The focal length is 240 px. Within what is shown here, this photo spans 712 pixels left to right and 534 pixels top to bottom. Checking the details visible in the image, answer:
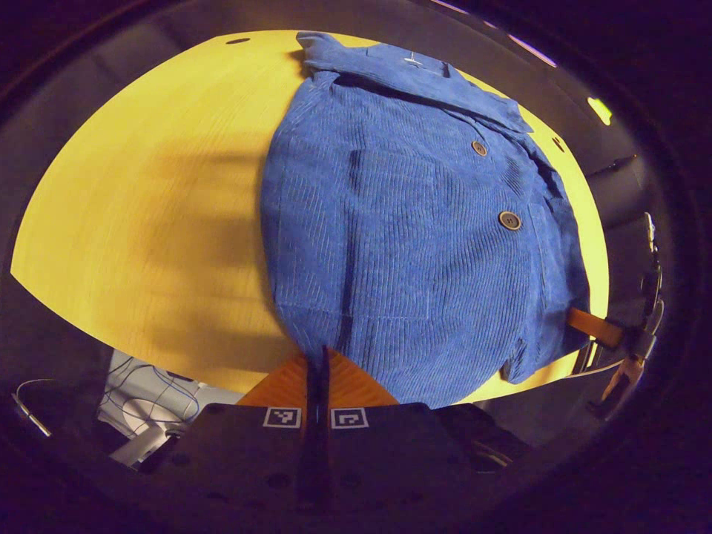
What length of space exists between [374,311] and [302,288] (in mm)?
48

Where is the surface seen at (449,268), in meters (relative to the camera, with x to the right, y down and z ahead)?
(0.071, 0.001, 0.168)

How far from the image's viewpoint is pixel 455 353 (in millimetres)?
155

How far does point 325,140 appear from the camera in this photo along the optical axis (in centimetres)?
17.3

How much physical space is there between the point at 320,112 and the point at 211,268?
0.192 m

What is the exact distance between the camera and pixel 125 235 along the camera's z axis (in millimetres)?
125

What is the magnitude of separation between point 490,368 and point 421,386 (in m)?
0.063

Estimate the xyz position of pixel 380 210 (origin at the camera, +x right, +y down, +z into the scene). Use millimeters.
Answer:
(19, -46, 168)

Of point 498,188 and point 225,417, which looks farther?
point 498,188

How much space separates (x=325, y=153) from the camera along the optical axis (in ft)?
0.554

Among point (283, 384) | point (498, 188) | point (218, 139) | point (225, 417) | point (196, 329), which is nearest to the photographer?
point (225, 417)

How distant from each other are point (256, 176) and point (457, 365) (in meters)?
0.224

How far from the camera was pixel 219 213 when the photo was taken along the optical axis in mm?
149

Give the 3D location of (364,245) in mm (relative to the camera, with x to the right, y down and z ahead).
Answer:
(6, -16, 158)

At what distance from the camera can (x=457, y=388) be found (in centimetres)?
15.2

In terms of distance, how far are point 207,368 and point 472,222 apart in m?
0.240

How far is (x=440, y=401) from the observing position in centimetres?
14.9

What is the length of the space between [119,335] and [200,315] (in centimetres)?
8.6

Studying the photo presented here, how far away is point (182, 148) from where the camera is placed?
5.93 inches

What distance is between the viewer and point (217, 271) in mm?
141

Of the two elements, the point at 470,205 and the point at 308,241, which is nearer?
the point at 308,241

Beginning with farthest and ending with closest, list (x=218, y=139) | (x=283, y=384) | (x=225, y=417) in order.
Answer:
(x=218, y=139)
(x=283, y=384)
(x=225, y=417)

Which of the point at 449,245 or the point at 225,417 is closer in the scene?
the point at 225,417
